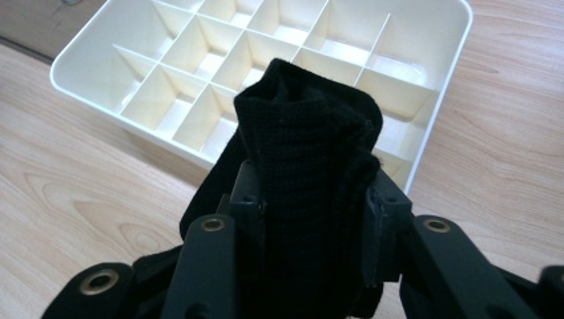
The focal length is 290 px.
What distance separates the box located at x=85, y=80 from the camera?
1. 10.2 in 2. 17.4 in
1
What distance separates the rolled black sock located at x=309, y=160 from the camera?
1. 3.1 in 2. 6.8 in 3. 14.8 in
1
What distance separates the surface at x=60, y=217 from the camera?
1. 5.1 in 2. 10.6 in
2
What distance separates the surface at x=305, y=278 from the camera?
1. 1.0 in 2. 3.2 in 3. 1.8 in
2
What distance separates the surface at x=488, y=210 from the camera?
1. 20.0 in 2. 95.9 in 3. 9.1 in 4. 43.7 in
3
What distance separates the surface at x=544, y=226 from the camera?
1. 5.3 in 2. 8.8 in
2
